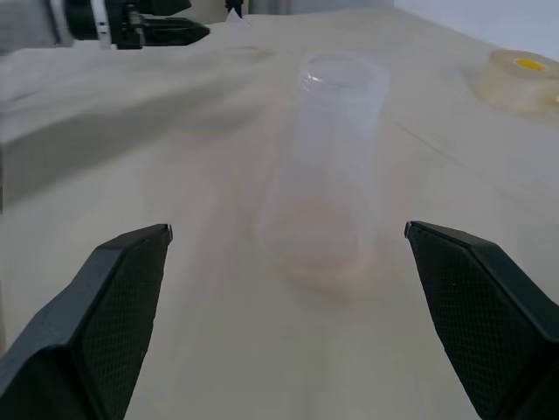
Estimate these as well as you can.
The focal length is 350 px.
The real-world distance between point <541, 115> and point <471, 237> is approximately 0.493 m.
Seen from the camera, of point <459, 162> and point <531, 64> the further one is point <531, 64>.
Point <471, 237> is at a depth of 0.079 m.
